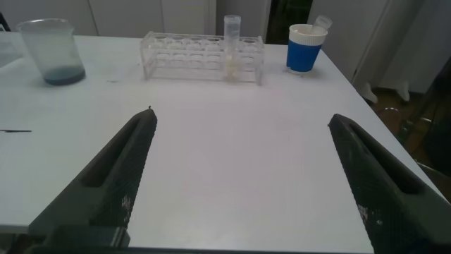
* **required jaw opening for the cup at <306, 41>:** 6.2 centimeters.
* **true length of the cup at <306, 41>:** 10.1 centimeters.
